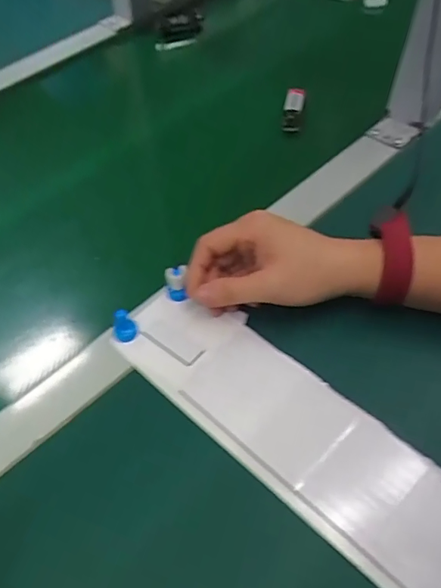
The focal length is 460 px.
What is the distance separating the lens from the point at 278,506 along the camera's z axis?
0.876 ft

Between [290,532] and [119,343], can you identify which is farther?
[119,343]

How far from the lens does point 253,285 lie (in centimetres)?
33.0

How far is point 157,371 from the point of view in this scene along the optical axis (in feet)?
1.057

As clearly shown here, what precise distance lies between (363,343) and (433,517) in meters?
0.122

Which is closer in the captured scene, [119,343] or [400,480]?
[400,480]

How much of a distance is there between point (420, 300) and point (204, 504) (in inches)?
8.13

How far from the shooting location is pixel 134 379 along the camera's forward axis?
12.53 inches

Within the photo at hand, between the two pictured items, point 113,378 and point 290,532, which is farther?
point 113,378

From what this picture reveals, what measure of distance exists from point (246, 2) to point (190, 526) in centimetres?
83.4

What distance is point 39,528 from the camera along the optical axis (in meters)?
0.251

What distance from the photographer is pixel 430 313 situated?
351mm

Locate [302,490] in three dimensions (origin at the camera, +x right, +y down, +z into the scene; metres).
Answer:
(0.049, 0.118, 0.268)

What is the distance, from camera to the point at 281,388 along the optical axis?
0.310 meters

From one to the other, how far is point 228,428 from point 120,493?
0.080 meters

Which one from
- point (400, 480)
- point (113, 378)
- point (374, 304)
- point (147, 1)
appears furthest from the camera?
point (147, 1)

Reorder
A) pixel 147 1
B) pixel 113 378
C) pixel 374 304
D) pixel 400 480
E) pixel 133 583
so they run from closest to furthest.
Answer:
pixel 133 583 < pixel 400 480 < pixel 113 378 < pixel 374 304 < pixel 147 1

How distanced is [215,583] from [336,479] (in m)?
0.094

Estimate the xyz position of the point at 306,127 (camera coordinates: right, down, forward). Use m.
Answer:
(0.091, -0.175, 0.542)

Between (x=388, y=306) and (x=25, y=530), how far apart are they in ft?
0.953

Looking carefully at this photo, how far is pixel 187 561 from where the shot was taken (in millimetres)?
254

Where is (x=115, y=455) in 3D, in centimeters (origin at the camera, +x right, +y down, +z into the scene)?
(-6.7, 10.4, 28.1)

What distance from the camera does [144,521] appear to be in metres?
0.264
